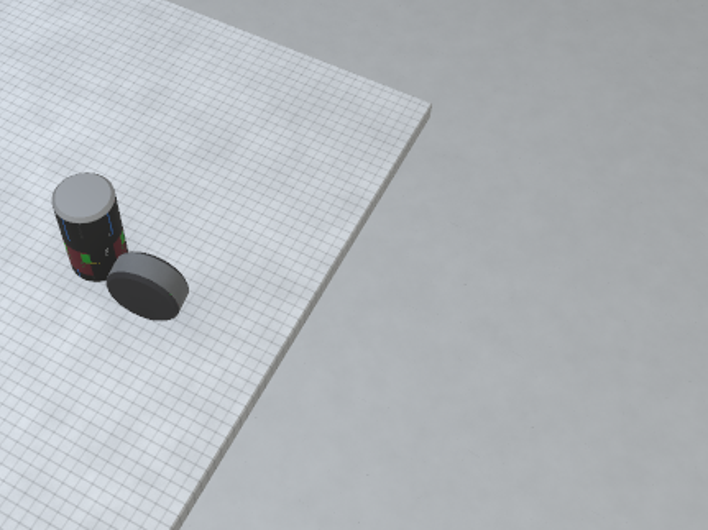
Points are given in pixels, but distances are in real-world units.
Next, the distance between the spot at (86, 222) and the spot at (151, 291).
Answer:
about 98 mm
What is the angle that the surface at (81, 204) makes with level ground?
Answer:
about 0 deg
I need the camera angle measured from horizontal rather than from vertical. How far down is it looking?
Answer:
about 57 deg
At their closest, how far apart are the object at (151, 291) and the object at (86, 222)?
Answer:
about 12 mm
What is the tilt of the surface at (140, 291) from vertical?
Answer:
about 1 deg
